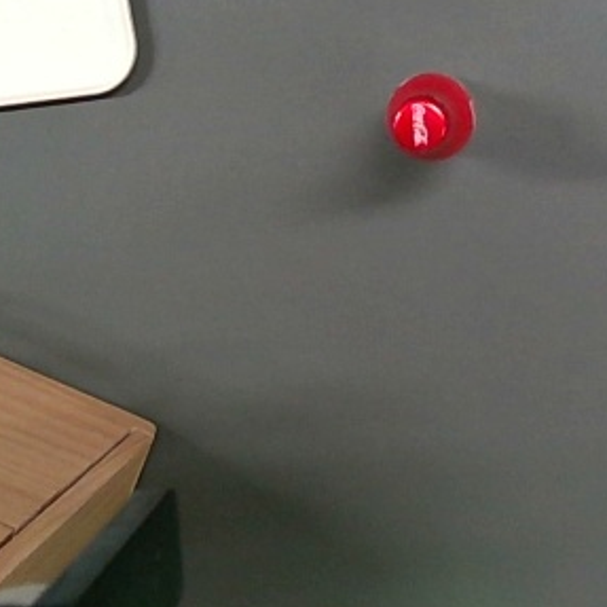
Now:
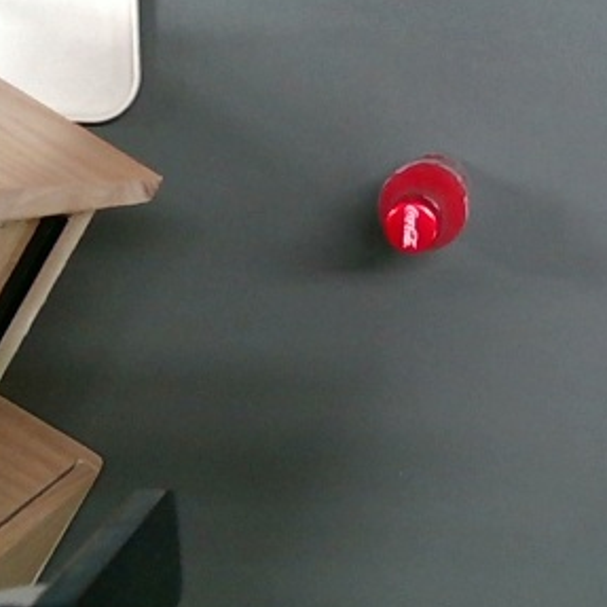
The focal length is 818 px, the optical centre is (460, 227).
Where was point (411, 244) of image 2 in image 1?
[421, 143]
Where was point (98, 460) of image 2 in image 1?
[151, 426]
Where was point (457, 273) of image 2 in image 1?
[474, 192]
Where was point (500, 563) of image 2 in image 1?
[555, 473]
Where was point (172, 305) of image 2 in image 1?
[200, 264]
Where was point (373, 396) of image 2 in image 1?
[408, 326]
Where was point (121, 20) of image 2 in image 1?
out of view
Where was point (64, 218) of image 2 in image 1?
moved
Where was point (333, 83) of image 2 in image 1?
[324, 21]
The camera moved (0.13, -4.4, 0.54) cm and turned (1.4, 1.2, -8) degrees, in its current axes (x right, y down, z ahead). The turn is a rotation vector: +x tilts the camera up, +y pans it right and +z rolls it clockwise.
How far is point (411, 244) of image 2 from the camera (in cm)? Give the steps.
In image 1: (421, 143)
Lens distortion: small
Without the rotation = (421, 143) rotated by (-1.4, -1.2, 8) degrees = (415, 157)
Parallax in y = 157 - 244 = -87 px
Pixels from centre = 157 - 227 = -70 px
Depth = (focal length * move down - pixels from centre * move ahead) / parallax = (818 * (-4.4) - (-70) * 0.54) / (-87) = (-3599.2 - (-37.8)) / (-87) = -3561.4 / (-87) = 40.9 cm
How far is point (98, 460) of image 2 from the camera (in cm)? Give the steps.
In image 1: (151, 426)
Lens distortion: small
Without the rotation = (151, 426) rotated by (-1.4, -1.2, 8) degrees = (103, 402)
Parallax in y = 402 - 460 = -58 px
Pixels from centre = 402 - 227 = 175 px
Depth = (focal length * move down - pixels from centre * move ahead) / parallax = (818 * (-4.4) - 175 * 0.54) / (-58) = (-3599.2 - 94.5) / (-58) = -3693.7 / (-58) = 63.7 cm
